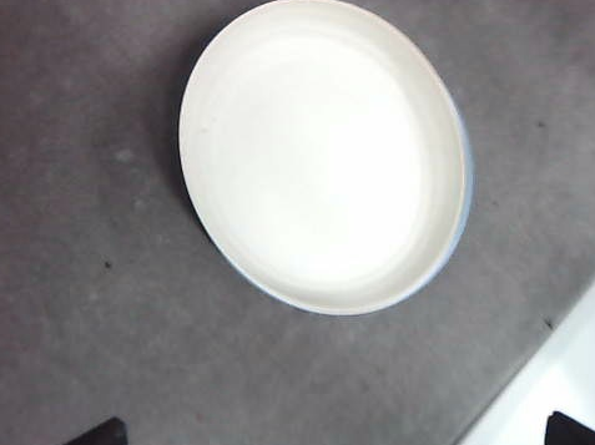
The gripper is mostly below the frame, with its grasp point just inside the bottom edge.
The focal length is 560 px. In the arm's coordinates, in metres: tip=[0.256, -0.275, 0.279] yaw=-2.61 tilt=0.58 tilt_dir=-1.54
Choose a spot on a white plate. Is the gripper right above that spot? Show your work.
White plate: pixel (324, 156)
Where the gripper would land: (221, 397)
Gap right in the picture ≈ 0.066 m
Gap up in the picture ≈ 0.163 m
Picture right, in the arm's axes = (cos(yaw), sin(yaw)) = (cos(-2.61), sin(-2.61)) = (-0.862, -0.507)
Picture up, in the arm's axes = (-sin(yaw), cos(yaw)) = (0.507, -0.862)
Move = gap right * picture right + gap up * picture up = 0.066 * (-0.862, -0.507) + 0.163 * (0.507, -0.862) = (0.026, -0.174) m
Target = tip + move = (0.256, -0.275) + (0.026, -0.174) = (0.282, -0.449) m
Distance to move = sqrt(0.026^2 + (-0.174)^2) = 0.176 m
Lined up (within 0.02 m)? 0.176 >= 0.02, so no
